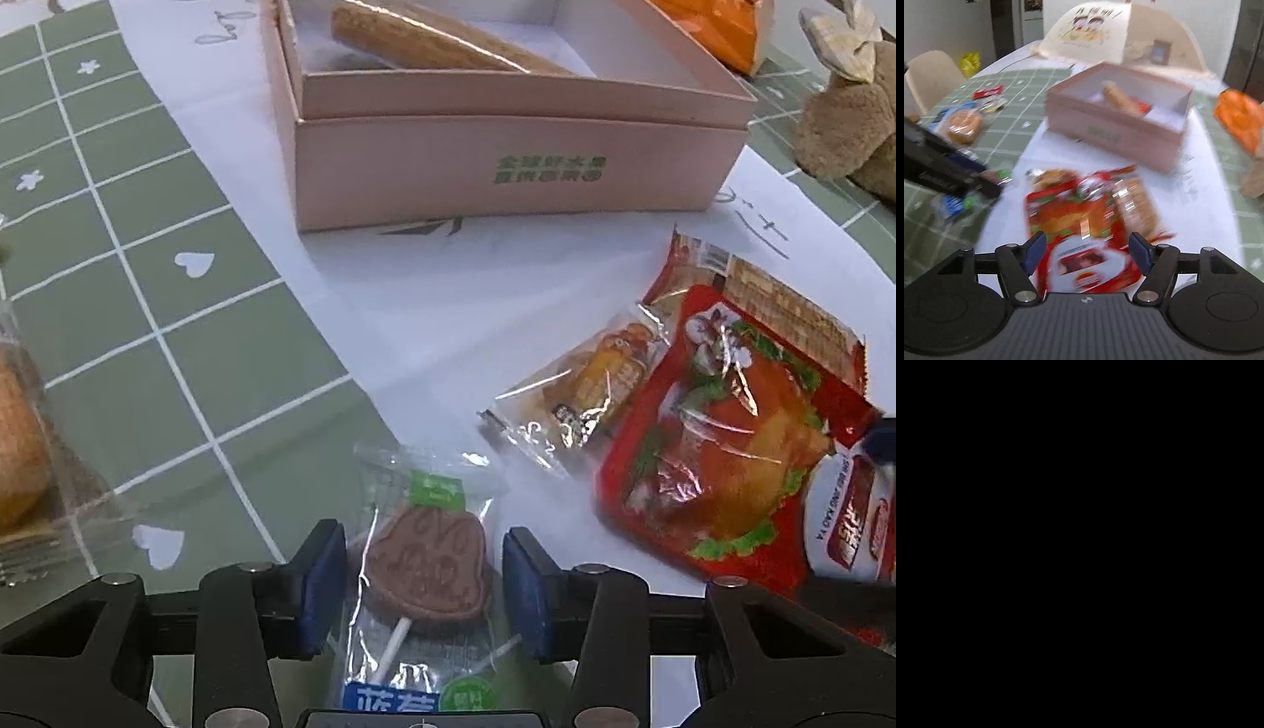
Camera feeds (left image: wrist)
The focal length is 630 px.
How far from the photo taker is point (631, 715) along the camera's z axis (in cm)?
6.0

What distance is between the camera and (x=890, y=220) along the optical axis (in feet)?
1.131

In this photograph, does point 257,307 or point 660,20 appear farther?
point 660,20

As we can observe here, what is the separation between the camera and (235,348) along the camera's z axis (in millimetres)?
199

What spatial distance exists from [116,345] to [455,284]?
0.123 m

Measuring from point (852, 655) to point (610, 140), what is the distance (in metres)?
0.221

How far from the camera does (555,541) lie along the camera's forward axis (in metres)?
0.178

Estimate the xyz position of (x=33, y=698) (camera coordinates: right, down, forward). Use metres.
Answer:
(-0.049, 0.039, 0.054)

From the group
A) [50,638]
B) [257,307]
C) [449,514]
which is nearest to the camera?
[50,638]

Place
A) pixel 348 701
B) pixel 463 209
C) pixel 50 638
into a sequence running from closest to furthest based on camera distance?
pixel 50 638
pixel 348 701
pixel 463 209

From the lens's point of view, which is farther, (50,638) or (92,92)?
(92,92)

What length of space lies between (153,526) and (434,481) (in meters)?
0.081

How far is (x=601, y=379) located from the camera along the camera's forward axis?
193 mm

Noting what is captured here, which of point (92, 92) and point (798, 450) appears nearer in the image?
point (798, 450)

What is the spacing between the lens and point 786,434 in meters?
0.180

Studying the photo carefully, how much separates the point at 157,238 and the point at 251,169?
0.178 ft

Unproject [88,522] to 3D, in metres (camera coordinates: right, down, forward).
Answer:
(-0.104, 0.045, 0.156)

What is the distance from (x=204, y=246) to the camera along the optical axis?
223mm

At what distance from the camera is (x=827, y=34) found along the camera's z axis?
0.999ft

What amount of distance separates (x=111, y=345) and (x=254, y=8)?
0.270 meters

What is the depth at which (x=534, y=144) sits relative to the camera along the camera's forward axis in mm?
230

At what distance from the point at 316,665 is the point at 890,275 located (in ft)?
1.190

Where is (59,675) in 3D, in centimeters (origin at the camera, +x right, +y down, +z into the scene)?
(-4.8, 3.8, 5.9)
